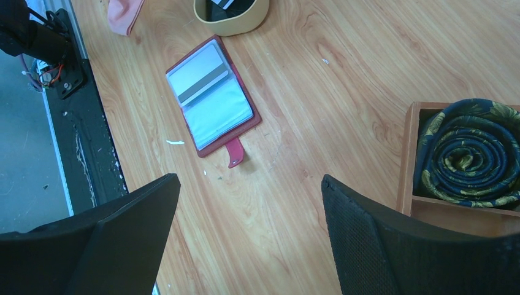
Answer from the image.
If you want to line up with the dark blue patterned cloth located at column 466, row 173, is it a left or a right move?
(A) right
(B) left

A

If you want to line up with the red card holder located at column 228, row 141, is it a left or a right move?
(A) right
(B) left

B

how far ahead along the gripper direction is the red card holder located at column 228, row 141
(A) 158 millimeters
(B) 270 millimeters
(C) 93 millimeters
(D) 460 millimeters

A

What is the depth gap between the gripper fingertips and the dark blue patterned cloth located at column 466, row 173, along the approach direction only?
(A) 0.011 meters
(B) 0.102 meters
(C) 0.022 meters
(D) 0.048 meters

D

